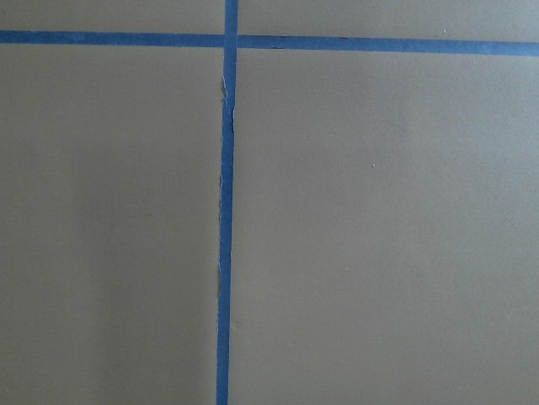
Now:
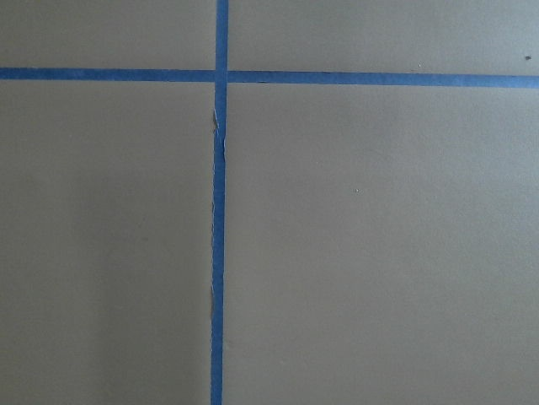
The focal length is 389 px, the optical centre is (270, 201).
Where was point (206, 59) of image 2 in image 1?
[215, 23]
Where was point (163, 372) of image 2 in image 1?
[168, 352]
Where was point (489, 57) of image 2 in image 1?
[519, 23]
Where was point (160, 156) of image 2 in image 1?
[165, 126]
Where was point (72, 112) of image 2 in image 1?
[73, 79]
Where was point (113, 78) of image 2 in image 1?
[115, 42]
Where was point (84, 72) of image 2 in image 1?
[85, 35]
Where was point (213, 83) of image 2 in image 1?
[222, 49]
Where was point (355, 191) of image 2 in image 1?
[372, 166]
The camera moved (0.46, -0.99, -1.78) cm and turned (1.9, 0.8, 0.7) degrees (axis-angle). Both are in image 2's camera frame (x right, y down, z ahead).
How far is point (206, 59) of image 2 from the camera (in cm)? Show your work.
Match in image 1: (215, 23)
Lens distortion: small
Corrected for the turn = (215, 23) rotated by (-1.9, -0.8, -0.7) degrees = (208, 39)
Disparity in y = 39 - 59 = -20 px
Pixels from centre = 39 - 201 = -162 px
Depth = (focal length · move down - pixels from centre · move ahead) / disparity = (389 · (-0.99) - (-162) · (-1.78)) / (-20) = (-385.11 - 288.36) / (-20) = -673.47 / (-20) = 33.7 cm
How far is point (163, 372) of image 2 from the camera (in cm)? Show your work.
Match in image 1: (168, 352)
Lens distortion: small
Corrected for the turn = (168, 352) rotated by (-1.9, -0.8, -0.7) degrees = (163, 369)
Disparity in y = 369 - 372 = -3 px, too small to triangulate
Estimated depth ≈ 33.7 cm
